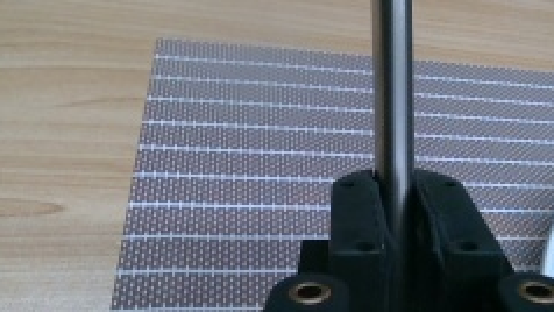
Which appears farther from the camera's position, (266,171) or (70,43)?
(70,43)

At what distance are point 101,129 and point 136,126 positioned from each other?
0.040 feet

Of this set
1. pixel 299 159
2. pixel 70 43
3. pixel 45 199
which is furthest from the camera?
pixel 70 43

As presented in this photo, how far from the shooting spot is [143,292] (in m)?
0.16

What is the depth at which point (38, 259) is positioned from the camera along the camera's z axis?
0.528ft

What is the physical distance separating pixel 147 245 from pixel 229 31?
11.6 cm

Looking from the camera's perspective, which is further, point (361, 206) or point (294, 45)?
point (294, 45)

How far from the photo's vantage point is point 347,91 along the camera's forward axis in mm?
224

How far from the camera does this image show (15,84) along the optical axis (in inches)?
8.14

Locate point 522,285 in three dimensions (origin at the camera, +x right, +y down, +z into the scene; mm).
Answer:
(35, 19, 68)

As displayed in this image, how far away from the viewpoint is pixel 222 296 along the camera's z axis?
15.7cm

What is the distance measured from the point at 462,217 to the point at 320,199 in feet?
0.33

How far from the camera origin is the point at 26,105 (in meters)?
0.20

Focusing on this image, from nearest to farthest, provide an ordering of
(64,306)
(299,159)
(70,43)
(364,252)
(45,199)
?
(364,252)
(64,306)
(45,199)
(299,159)
(70,43)

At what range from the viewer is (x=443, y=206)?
0.09m

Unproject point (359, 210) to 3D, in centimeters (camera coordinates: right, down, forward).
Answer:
(1.5, 1.0, 8.9)

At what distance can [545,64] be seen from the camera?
0.26m

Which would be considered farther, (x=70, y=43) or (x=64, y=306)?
(x=70, y=43)

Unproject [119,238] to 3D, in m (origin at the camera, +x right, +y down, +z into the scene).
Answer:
(-0.050, 0.027, 0.168)

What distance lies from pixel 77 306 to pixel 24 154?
6.2cm

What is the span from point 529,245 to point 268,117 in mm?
114

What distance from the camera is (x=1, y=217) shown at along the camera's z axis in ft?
0.55

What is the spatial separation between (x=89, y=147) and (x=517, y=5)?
0.25 m
